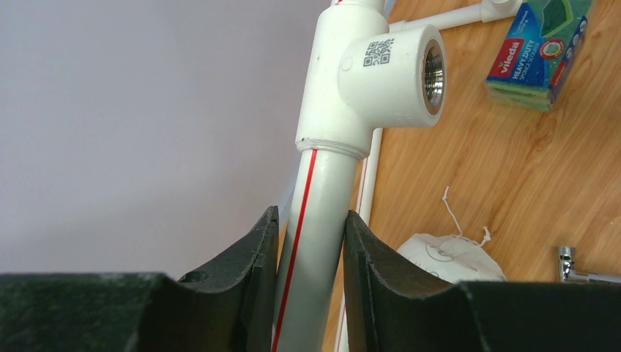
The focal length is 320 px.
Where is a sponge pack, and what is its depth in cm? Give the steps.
Location: (531, 67)
Edge pixels: (508, 33), (572, 63)
Size in pixels = √((572 - 508)² + (63 - 33)²) = 71 px
Actual size ≈ 8.3 cm
Distance = focal length · actual size / size in pixels = 320 · 8.3 / 71 = 37.4 cm
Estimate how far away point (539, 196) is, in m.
0.403
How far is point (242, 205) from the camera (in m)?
0.618
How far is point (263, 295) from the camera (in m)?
0.068
